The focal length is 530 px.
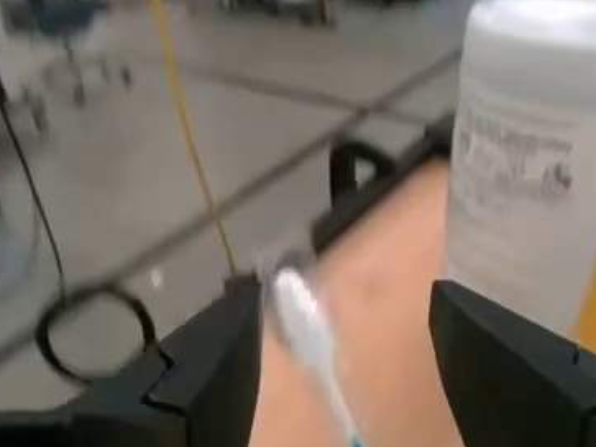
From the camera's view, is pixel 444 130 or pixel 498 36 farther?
pixel 444 130

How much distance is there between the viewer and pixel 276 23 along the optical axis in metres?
4.12

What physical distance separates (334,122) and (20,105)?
1790 millimetres

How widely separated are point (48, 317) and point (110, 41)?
3.27 meters

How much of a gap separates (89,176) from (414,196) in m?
2.11

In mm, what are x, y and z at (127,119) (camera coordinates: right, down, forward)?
(-917, -560, 2825)

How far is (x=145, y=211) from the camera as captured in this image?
6.785 ft

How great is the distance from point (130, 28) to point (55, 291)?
3.16 metres

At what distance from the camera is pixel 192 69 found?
3408 millimetres

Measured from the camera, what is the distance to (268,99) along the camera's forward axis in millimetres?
2894

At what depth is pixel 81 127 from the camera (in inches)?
109.71

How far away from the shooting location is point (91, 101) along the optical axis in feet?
10.07

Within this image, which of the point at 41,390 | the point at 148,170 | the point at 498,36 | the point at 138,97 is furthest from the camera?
the point at 138,97

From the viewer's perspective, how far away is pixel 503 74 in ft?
0.78

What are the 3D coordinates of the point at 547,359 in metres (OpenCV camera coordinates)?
(0.034, 0.018, 0.072)

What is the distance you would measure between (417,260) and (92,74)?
350.3 centimetres

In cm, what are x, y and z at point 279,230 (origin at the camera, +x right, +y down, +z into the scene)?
(-6.5, 2.5, 188.2)

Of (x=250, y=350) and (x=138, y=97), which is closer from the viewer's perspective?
(x=250, y=350)

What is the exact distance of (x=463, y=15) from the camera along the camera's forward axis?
3.88 meters

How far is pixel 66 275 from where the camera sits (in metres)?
1.77

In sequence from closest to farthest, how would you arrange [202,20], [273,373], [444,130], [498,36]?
1. [498,36]
2. [273,373]
3. [444,130]
4. [202,20]

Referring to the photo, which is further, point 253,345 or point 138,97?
point 138,97

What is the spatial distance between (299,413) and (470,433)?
9.60 inches
